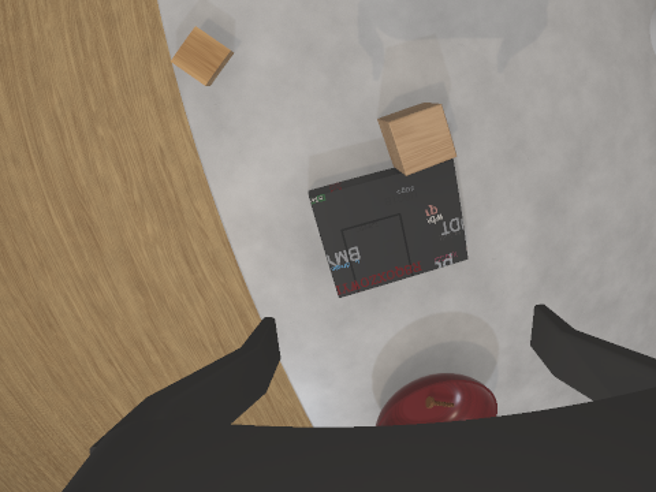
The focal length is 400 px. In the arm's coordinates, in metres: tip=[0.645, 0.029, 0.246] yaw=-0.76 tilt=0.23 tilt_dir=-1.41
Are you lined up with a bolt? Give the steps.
Bolt: pixel (432, 401)
Where the gripper would land: (338, 192)
Gap right in the image: about 0.094 m
Gap up in the image: about -0.267 m
Image right, in the arm's axes = (cos(yaw), sin(yaw)) = (cos(-0.76), sin(-0.76)) = (0.725, -0.689)
Image up, in the arm's axes = (-sin(yaw), cos(yaw)) = (0.689, 0.725)
Move = gap right * image right + gap up * image up = 0.094 * (0.725, -0.689) + (-0.267) * (0.689, 0.725) = (-0.116, -0.258) m
New position = tip + move = (0.645, 0.029) + (-0.116, -0.258) = (0.529, -0.229) m
Distance to move = sqrt((-0.116)^2 + (-0.258)^2) = 0.283 m
Lined up (within 0.02 m)? 0.283 >= 0.02, so no
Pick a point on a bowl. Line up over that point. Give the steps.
Bowl: pixel (455, 394)
Where the gripper would land: (338, 192)
Gap right in the image: about 0.129 m
Gap up in the image: about -0.275 m
Image right, in the arm's axes = (cos(yaw), sin(yaw)) = (cos(-0.76), sin(-0.76)) = (0.725, -0.689)
Image up, in the arm's axes = (-sin(yaw), cos(yaw)) = (0.689, 0.725)
Move = gap right * image right + gap up * image up = 0.129 * (0.725, -0.689) + (-0.275) * (0.689, 0.725) = (-0.096, -0.288) m
New position = tip + move = (0.645, 0.029) + (-0.096, -0.288) = (0.549, -0.259) m
Distance to move = sqrt((-0.096)^2 + (-0.288)^2) = 0.304 m
Lined up before moving (within 0.02 m)? 0.304 >= 0.02, so no
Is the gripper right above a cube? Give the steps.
Cube: pixel (417, 137)
Where the gripper would land: (338, 192)
Gap right in the image: about 0.063 m
Gap up in the image: about 0.045 m
Image right, in the arm's axes = (cos(yaw), sin(yaw)) = (cos(-0.76), sin(-0.76)) = (0.725, -0.689)
Image up, in the arm's axes = (-sin(yaw), cos(yaw)) = (0.689, 0.725)
Move = gap right * image right + gap up * image up = 0.063 * (0.725, -0.689) + 0.045 * (0.689, 0.725) = (0.077, -0.011) m
New position = tip + move = (0.645, 0.029) + (0.077, -0.011) = (0.722, 0.018) m
Distance to move = sqrt(0.077^2 + (-0.011)^2) = 0.078 m
Lined up (within 0.02 m)? 0.078 >= 0.02, so no
